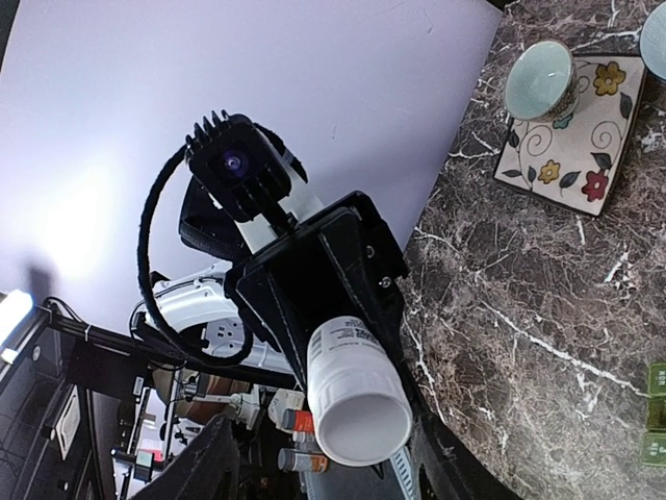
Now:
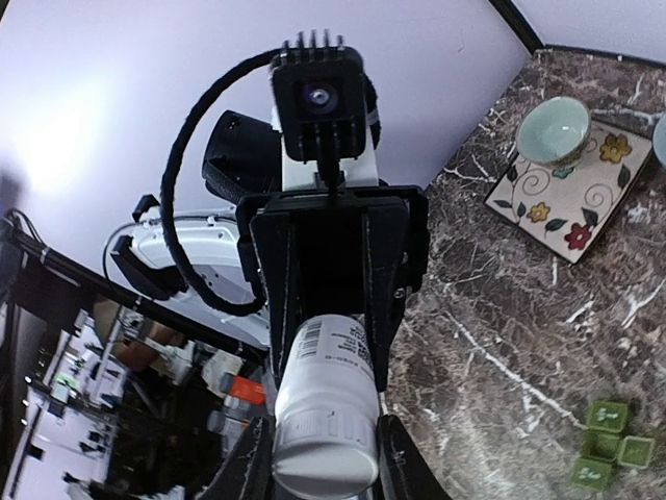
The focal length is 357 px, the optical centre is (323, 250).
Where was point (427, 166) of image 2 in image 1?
[433, 156]
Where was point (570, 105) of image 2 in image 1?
[548, 49]
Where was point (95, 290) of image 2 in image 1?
[144, 356]
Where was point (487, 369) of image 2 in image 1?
[534, 353]
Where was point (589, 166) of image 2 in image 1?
[587, 106]
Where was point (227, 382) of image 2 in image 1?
[288, 419]
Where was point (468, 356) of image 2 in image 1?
[512, 343]
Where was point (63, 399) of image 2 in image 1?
[148, 464]
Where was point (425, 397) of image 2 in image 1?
[477, 395]
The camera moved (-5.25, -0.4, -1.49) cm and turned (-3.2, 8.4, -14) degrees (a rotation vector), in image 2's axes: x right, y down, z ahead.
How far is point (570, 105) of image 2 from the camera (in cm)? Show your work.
In image 1: (548, 49)
Lens distortion: too large to triangulate
Estimated depth ≈ 38.6 cm
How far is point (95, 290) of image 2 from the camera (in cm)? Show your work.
In image 1: (144, 356)
Lens distortion: too large to triangulate
Estimated depth ≈ 71.0 cm
